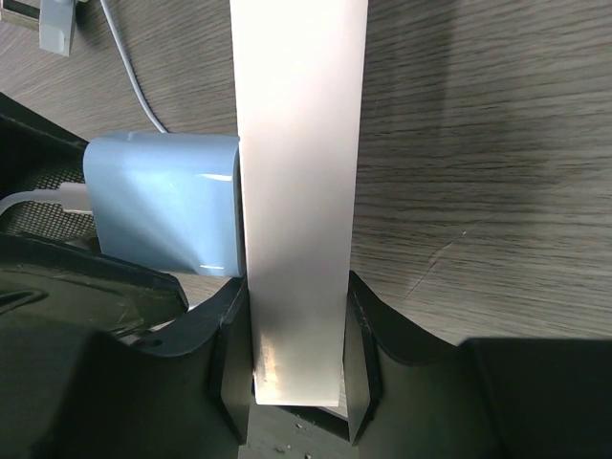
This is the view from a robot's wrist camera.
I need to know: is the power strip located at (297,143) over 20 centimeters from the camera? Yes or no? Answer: No
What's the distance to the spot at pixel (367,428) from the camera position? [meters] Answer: Around 0.083 meters
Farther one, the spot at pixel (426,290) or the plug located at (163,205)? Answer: The spot at pixel (426,290)
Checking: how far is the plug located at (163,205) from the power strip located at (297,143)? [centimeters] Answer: Around 4.1 centimeters
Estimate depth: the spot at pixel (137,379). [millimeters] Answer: Around 47 millimeters
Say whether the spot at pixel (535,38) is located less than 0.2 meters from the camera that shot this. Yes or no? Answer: Yes
